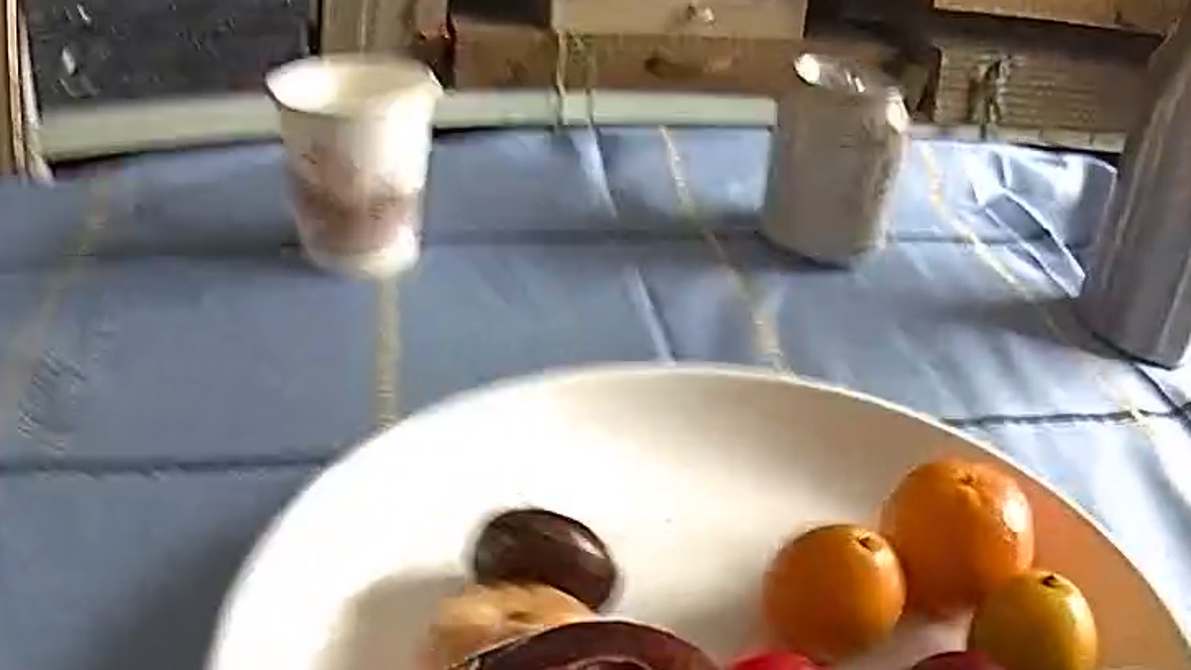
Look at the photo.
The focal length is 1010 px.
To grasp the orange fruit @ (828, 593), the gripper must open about 3.8 centimetres.
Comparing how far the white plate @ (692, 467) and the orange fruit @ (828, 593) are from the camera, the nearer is the orange fruit.
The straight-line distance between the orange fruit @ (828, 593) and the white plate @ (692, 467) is 8.5 centimetres.
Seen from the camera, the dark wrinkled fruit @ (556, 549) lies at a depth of 25.5 centimetres.
